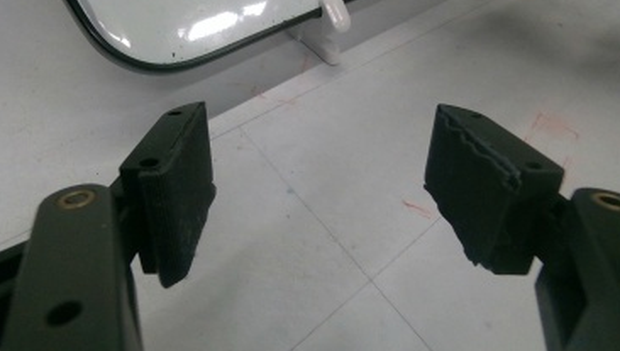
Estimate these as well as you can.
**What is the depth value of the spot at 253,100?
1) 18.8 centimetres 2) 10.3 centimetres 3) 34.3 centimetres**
1

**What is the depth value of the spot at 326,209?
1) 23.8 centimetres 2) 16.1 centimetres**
2

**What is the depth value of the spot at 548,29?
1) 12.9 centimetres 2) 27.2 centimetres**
2

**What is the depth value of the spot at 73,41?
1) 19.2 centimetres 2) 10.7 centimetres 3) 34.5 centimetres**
1

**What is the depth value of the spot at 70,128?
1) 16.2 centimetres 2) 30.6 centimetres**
1

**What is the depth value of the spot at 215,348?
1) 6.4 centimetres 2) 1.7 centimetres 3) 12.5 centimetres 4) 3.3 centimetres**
3

